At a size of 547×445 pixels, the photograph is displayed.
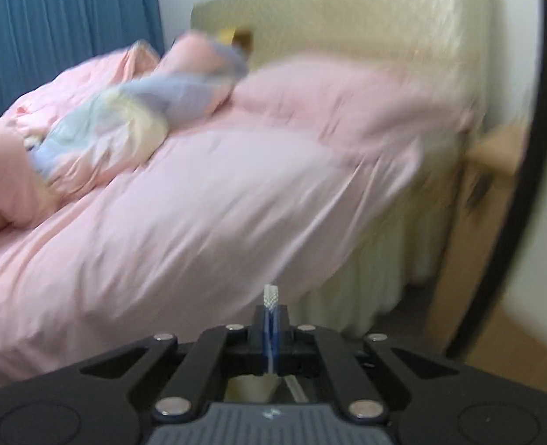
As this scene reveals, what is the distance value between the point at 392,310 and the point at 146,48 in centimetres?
126.2

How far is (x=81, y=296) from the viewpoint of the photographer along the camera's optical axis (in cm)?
35.7

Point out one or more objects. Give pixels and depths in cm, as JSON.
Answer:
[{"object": "pink bed", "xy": [190, 198], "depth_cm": 46.7}]

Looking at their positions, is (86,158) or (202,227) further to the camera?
(86,158)

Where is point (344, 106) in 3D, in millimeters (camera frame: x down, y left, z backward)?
(-229, -141, -610)

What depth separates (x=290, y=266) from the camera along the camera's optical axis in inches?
19.40

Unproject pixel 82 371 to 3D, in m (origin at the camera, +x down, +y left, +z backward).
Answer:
(0.035, 0.046, -0.063)

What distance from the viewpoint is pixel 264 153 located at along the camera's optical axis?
1.860ft

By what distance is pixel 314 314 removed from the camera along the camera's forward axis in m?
0.587

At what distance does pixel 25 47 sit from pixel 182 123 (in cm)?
237.9

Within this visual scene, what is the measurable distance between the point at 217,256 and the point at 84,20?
2844mm

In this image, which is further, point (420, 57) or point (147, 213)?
point (420, 57)

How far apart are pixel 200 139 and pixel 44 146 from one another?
1.291 feet

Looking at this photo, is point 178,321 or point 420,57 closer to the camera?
point 178,321

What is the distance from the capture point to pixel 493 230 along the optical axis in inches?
20.71

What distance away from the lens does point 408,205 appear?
659mm

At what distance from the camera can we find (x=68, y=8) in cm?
190.9

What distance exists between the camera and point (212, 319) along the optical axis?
44.8 centimetres
